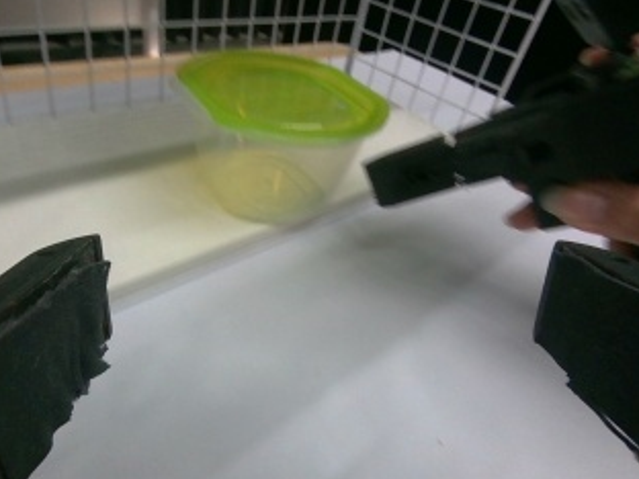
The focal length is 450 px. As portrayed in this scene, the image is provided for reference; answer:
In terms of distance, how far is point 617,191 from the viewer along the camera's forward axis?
177 mm

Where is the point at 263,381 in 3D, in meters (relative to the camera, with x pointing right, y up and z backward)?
(-0.024, -0.059, -0.181)

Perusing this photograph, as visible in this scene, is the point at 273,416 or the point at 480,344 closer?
the point at 273,416

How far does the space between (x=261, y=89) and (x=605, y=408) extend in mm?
226

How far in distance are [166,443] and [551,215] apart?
183 millimetres

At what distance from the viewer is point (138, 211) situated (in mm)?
222

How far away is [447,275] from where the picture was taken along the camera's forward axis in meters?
0.265

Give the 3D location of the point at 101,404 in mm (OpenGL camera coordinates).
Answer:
(-81, -61, -157)

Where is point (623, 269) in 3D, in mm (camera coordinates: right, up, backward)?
(53, -5, -82)

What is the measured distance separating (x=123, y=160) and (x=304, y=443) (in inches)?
7.34

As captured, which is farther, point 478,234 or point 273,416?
point 478,234

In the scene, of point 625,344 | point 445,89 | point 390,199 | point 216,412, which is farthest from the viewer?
point 445,89

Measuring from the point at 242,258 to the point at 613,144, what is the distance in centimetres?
16.6

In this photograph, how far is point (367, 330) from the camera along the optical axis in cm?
21.7

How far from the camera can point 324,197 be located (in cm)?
26.1

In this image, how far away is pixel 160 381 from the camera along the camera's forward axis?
0.170 meters

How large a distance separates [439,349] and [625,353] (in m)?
0.146

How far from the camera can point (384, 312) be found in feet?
0.753

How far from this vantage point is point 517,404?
0.672 ft

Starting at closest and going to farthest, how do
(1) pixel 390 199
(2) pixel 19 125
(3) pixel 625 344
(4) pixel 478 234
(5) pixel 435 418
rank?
(3) pixel 625 344, (5) pixel 435 418, (1) pixel 390 199, (2) pixel 19 125, (4) pixel 478 234

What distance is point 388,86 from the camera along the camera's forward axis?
18.64 inches

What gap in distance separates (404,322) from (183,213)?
4.99 inches

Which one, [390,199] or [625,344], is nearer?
[625,344]
